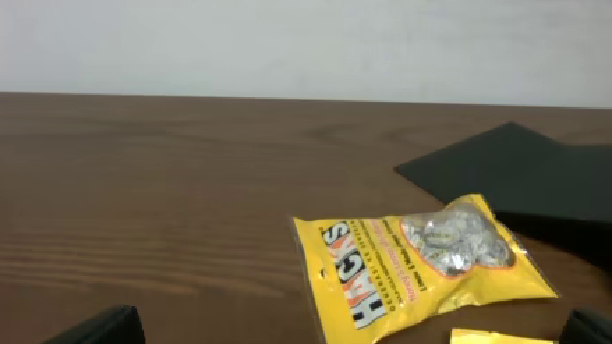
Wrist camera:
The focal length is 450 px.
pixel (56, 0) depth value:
605 mm.
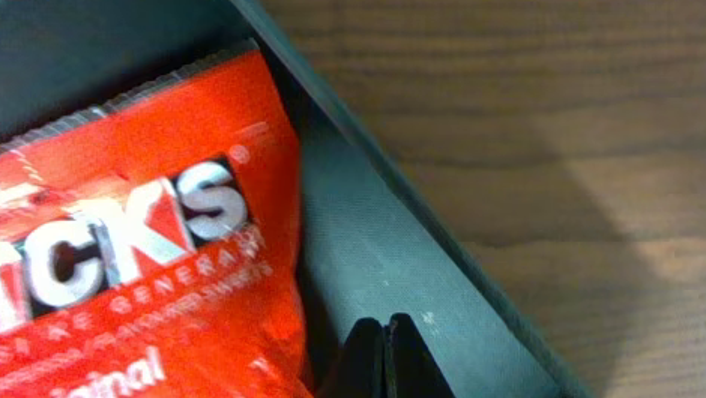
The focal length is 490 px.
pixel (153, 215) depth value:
116 mm.
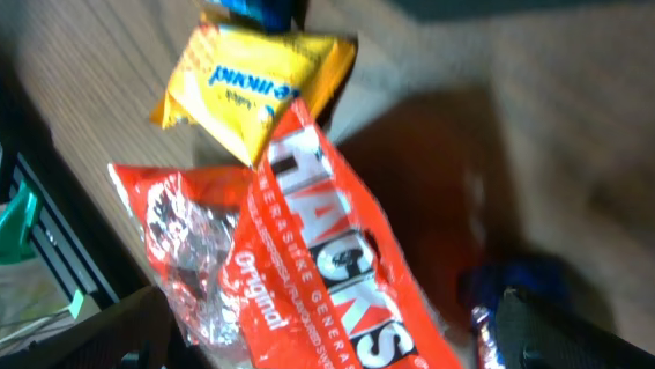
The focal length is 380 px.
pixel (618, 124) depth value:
112 mm.
